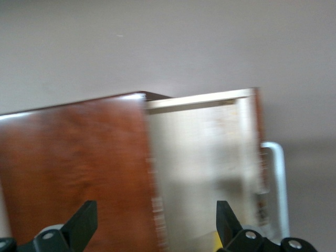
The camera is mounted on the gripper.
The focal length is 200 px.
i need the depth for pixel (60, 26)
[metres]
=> 0.494 m.
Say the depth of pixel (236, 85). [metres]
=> 0.429 m.
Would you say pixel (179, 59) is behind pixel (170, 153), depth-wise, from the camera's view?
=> Yes.
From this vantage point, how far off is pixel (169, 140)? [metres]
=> 0.320 m.
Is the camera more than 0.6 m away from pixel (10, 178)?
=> No.
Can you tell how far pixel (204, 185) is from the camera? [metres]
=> 0.336 m.
